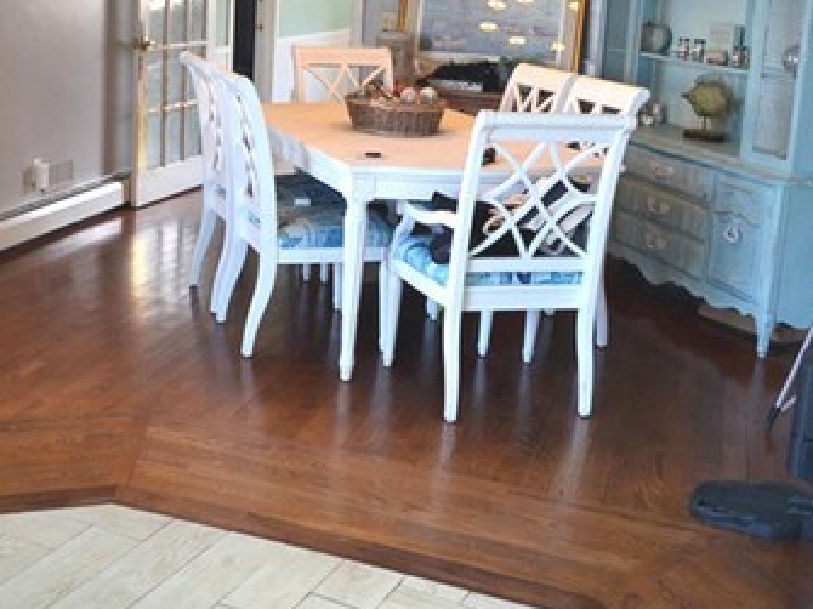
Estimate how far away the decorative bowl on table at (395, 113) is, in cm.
432.4
